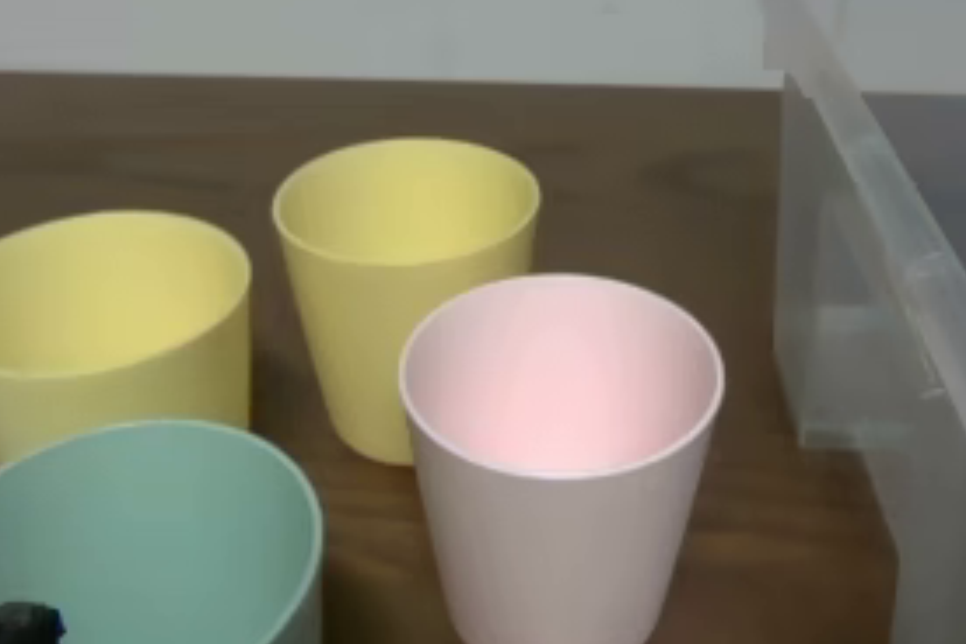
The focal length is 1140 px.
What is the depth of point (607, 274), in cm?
45.2
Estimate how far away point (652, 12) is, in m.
0.58
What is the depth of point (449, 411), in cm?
29.2
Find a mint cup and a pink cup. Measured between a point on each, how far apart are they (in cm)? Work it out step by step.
Mint cup: pixel (148, 530), depth ≈ 25.3 cm
Pink cup: pixel (561, 369), depth ≈ 30.5 cm
Gap in the image plane ≈ 9.6 cm
Depth gap = 30.5 − 25.3 = 5.2 cm
Total distance = √(gap in the image plane² + depth gap²) = √(9.6² + 5.2²) = 10.9 cm
